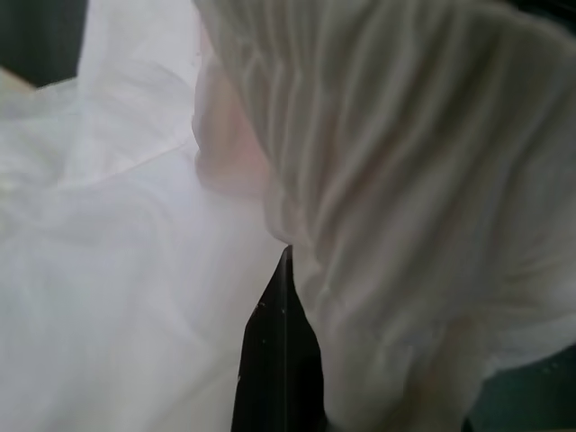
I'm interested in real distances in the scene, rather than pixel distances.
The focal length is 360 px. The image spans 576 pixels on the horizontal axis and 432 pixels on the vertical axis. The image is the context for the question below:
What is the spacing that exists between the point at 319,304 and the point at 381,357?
14 mm

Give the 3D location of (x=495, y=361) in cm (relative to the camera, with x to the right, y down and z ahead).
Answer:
(3.9, 2.7, 6.5)

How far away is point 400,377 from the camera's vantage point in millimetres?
61

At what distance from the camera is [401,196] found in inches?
2.41

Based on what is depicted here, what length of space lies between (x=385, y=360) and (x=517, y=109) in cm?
4.4

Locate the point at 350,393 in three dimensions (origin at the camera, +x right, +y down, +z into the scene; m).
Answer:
(0.011, 0.031, 0.060)

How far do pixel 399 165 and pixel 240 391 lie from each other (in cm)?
4.8

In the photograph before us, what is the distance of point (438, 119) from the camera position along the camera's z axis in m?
0.05

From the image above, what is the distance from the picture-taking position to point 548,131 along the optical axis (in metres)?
0.05

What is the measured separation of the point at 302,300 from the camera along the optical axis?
0.229 ft

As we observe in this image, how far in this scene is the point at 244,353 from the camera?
66 millimetres

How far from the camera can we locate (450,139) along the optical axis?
0.06 m

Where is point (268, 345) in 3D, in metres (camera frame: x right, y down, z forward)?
(-0.003, 0.023, 0.063)

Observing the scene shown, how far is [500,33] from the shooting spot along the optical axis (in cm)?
4.5

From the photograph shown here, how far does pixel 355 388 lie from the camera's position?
60mm
